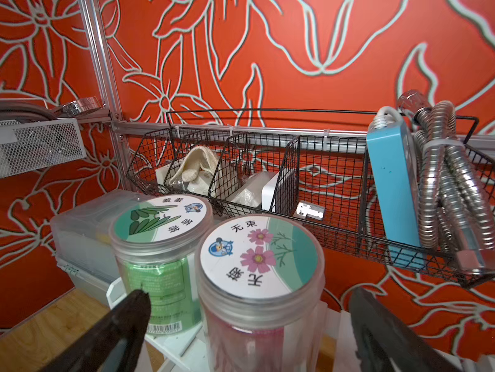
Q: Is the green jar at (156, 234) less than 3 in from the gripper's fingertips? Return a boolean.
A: False
